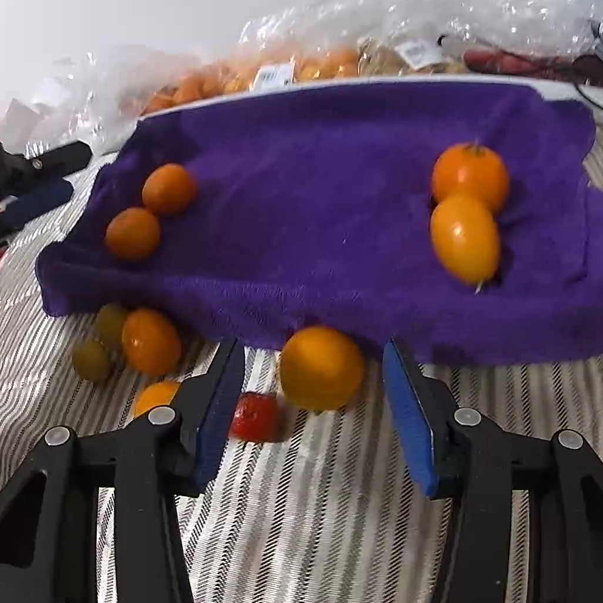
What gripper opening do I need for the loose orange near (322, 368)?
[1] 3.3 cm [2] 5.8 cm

1

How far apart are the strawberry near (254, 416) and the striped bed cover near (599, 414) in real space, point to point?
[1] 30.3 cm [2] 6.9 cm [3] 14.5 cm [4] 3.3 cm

3

